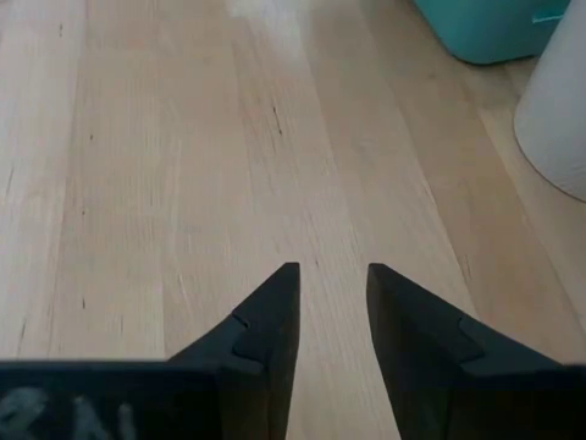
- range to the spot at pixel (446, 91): 0.25 m
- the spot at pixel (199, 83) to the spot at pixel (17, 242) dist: 0.13 m
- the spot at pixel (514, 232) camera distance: 0.20 m
